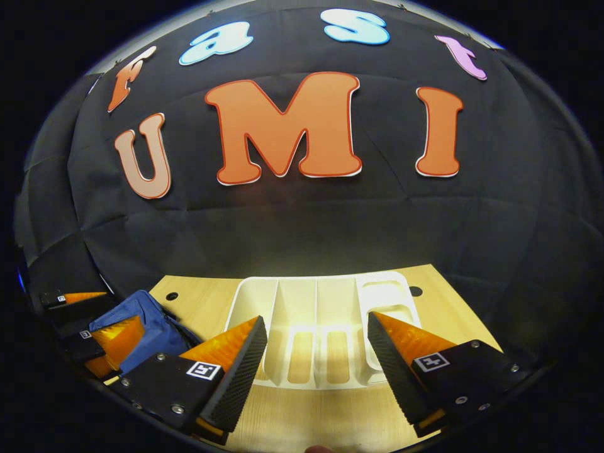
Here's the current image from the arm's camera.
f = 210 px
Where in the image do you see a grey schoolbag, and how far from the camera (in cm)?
No grey schoolbag in view, so I can't say.

What is the distance between point column 319, row 86 and point column 303, row 173, measured point to point in cm?
about 24.5 cm

From this vantage point, how far off is the table at pixel column 205, row 299 in cm?
about 58.0 cm

